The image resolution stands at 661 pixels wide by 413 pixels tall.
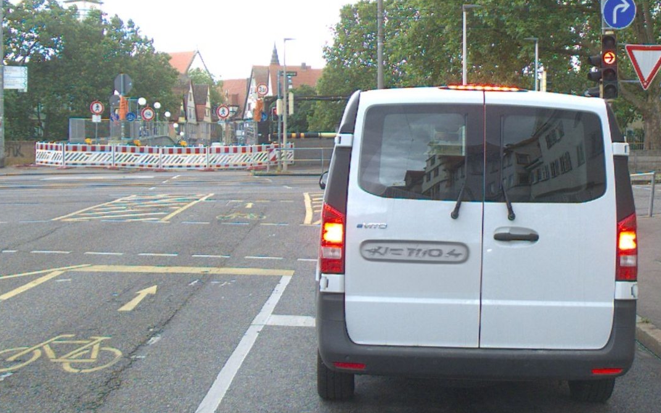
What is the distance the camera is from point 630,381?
5353 millimetres

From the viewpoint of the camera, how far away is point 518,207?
5.35 m

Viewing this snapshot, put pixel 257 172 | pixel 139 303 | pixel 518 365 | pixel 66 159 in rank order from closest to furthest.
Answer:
pixel 518 365, pixel 139 303, pixel 257 172, pixel 66 159

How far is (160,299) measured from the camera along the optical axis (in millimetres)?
10138

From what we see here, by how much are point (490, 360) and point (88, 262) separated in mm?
8432

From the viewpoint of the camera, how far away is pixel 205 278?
11600 millimetres

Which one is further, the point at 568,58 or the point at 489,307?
the point at 568,58

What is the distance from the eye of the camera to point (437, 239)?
542 cm

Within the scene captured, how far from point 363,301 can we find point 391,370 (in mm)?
381

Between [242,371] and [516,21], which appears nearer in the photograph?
[242,371]

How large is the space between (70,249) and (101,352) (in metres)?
6.67

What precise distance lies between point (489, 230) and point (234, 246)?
957 centimetres

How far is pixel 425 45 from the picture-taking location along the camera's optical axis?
156ft

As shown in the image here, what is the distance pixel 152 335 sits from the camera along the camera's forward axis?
8364 mm

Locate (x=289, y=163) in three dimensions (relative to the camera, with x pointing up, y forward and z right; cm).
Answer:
(194, 4768, -194)

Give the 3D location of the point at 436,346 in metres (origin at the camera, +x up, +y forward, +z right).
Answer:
(-0.73, 5.47, 0.58)

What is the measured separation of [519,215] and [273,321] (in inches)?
154

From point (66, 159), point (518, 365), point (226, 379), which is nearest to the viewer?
point (518, 365)

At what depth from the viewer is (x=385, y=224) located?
528 cm

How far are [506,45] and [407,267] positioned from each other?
46.0 metres

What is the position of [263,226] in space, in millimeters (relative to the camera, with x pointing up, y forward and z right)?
(-336, 17668, -1151)

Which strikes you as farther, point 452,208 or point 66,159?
point 66,159

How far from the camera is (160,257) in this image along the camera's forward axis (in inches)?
521
